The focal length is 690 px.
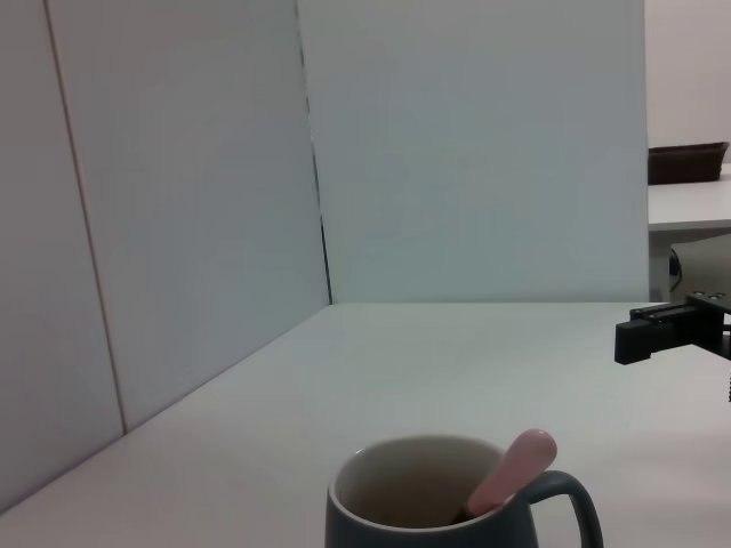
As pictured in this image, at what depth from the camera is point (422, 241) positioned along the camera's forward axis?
87.9 centimetres

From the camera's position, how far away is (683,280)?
1615mm

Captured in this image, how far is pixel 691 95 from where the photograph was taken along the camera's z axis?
2260mm

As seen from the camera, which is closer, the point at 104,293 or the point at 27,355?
the point at 27,355

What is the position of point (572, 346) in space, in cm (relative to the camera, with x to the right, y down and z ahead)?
(20.9, 6.8, 67.9)

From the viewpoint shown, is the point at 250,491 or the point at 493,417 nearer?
the point at 250,491

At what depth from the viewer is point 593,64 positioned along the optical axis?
2.483ft

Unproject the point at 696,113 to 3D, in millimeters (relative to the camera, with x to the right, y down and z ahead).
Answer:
(1090, -529, 2267)

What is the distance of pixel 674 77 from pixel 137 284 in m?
2.16

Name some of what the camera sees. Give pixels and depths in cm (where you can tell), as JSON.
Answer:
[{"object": "cup", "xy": [457, 502]}, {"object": "handle", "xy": [514, 470], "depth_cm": 26.9}]

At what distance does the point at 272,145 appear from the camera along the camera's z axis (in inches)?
31.75

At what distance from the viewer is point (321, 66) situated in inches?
34.05

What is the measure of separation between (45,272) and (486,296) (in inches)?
20.64

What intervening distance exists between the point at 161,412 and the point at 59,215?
0.20 metres

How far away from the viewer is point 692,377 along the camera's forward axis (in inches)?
22.59

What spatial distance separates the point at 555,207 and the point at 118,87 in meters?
0.49

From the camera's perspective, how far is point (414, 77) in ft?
2.72

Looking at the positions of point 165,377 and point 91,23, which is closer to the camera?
point 91,23
